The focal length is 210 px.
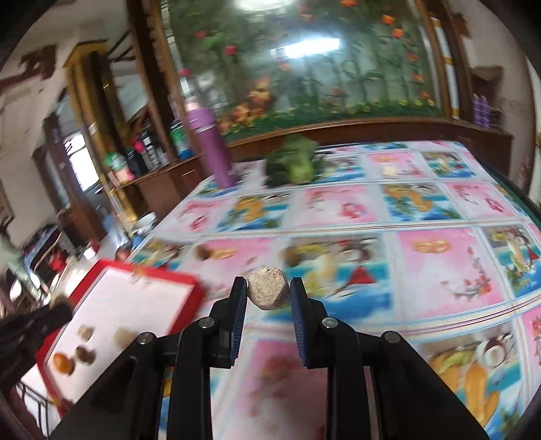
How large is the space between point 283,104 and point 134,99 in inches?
189.52

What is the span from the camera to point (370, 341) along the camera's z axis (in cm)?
6.9

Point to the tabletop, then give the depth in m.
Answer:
(440,271), 0.164 m

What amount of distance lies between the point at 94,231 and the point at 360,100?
3916mm

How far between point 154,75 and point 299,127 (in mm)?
1232

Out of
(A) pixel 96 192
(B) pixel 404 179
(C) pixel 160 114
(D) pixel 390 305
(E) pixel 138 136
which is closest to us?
(D) pixel 390 305

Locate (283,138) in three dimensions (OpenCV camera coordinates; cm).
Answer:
(9.1, -54.9, 118.4)

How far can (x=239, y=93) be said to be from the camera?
114.2 cm

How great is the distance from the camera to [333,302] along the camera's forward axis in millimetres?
185

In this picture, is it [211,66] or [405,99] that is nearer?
[405,99]

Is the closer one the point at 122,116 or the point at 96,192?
the point at 122,116

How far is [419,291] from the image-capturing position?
0.158 metres

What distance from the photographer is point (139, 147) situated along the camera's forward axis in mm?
1525

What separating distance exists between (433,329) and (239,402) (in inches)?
6.89

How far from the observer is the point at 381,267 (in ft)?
0.653

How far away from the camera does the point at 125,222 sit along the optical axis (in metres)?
1.837

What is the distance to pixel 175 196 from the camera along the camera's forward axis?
4.771 ft

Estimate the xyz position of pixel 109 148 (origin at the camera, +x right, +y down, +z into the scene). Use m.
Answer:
(-1.546, -0.788, 1.483)
